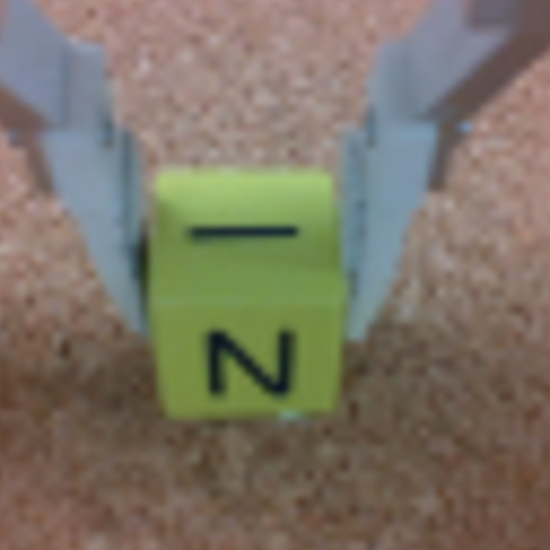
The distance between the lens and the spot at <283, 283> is sixteen centimetres.
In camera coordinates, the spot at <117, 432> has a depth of seventeen centimetres.
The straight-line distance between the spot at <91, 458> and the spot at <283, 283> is five centimetres.
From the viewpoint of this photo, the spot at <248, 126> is twenty-three centimetres away.
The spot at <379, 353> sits nineteen centimetres from the camera.
